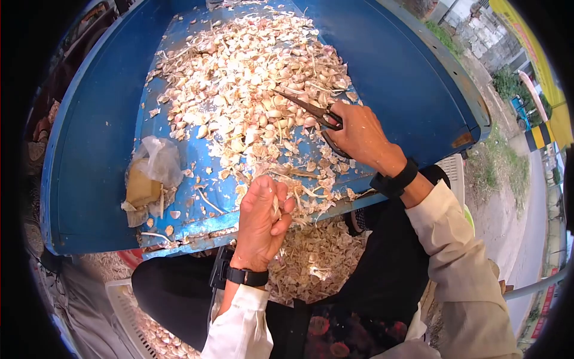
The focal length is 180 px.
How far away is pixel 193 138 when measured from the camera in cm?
34.5

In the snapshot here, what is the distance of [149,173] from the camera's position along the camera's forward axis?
0.244m

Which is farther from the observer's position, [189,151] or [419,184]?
[189,151]

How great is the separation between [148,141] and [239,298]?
31.8 centimetres

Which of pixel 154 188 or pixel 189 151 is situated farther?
pixel 189 151

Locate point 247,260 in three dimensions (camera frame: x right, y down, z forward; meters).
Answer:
(-0.068, 0.093, 0.223)

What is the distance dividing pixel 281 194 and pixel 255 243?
0.251 feet

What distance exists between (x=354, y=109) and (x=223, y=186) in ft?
0.876

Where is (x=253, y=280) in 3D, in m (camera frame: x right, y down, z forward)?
(-0.063, 0.128, 0.229)

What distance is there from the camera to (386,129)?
36.4 centimetres

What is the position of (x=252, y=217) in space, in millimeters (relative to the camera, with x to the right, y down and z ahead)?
(-61, 36, 231)

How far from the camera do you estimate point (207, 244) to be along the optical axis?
0.301m

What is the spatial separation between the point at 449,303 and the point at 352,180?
29.5 centimetres

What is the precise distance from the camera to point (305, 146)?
1.217 ft

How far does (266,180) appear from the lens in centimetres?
22.4

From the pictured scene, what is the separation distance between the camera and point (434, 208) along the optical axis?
0.675 feet

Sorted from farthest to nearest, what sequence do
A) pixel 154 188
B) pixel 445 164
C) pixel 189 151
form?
pixel 445 164 > pixel 189 151 > pixel 154 188

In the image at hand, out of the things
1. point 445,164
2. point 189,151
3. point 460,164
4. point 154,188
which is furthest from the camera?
point 445,164

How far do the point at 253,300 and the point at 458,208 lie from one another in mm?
325

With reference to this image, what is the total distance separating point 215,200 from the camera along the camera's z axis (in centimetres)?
32.2

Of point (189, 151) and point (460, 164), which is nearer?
point (189, 151)

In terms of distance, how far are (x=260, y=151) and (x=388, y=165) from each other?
230 millimetres

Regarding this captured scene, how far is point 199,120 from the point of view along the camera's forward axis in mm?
339
